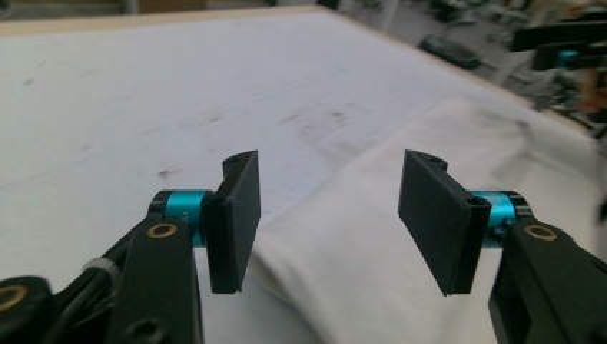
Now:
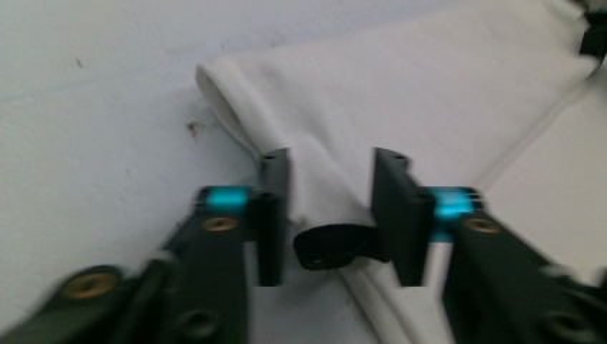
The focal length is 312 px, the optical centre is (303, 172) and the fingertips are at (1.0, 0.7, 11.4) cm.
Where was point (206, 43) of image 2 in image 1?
[168, 124]
